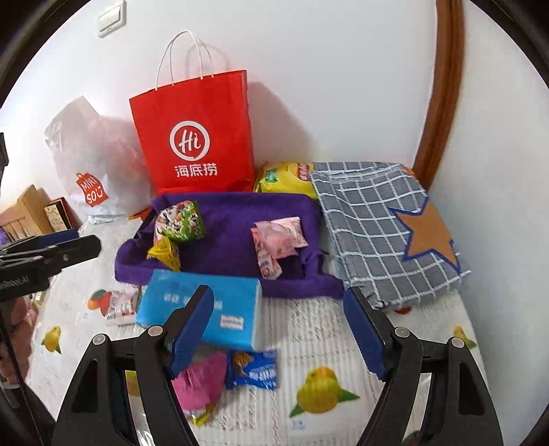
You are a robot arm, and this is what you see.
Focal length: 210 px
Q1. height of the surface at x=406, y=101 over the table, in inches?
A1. It's 9.4 inches up.

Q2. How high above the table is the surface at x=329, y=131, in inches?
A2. It's 5.0 inches up.

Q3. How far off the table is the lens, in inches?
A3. It's 10.8 inches up.

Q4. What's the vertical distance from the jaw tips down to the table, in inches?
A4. The drop is 6.2 inches.

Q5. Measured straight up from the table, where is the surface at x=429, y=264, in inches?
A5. Its height is 1.0 inches.

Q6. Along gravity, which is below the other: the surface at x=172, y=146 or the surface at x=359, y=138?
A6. The surface at x=359, y=138 is lower.

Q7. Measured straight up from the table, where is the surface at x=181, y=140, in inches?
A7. Its height is 6.2 inches.

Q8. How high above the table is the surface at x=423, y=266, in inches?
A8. Its height is 0.9 inches.

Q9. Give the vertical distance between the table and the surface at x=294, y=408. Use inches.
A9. It's 0.0 inches up.

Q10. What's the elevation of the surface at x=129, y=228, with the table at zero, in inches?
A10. It's 0.0 inches up.

